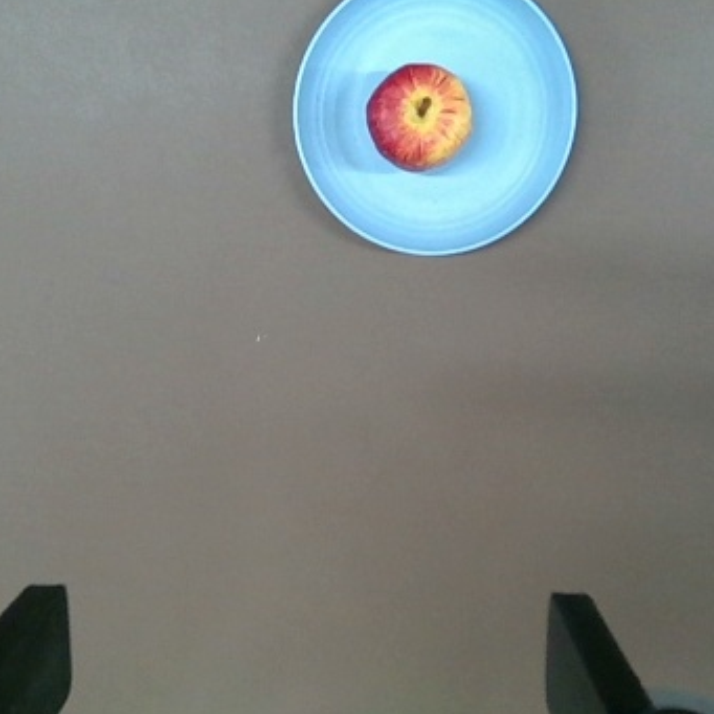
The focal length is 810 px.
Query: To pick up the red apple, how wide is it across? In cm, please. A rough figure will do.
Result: Approximately 7 cm.
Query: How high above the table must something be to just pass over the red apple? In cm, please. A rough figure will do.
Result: Approximately 7 cm.
